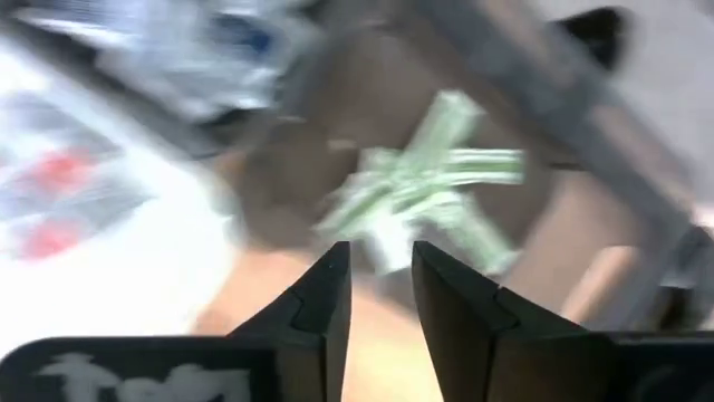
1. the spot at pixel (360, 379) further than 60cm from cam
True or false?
False.
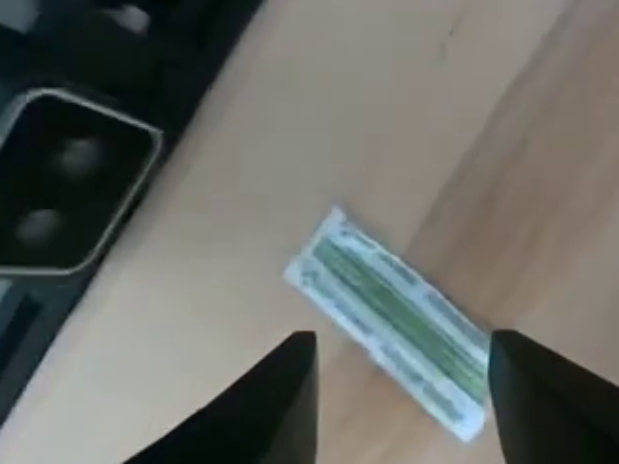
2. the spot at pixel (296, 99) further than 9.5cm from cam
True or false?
True.
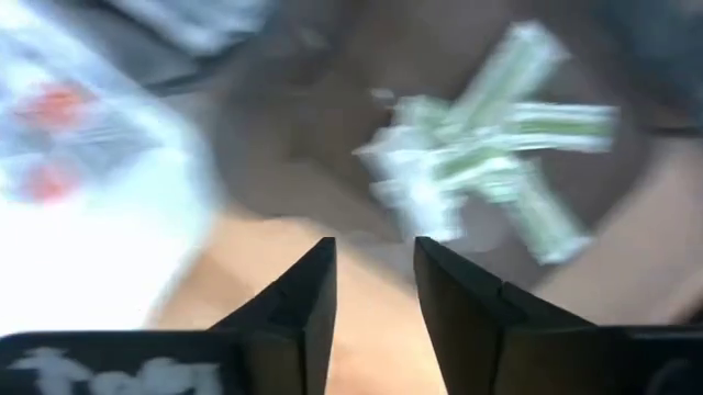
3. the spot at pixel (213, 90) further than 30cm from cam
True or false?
False.
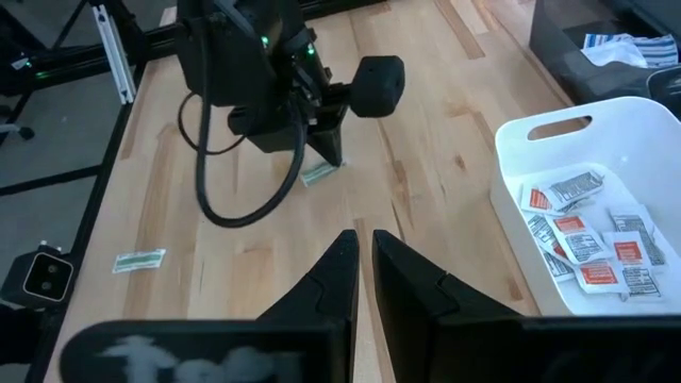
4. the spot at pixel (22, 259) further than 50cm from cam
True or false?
False.
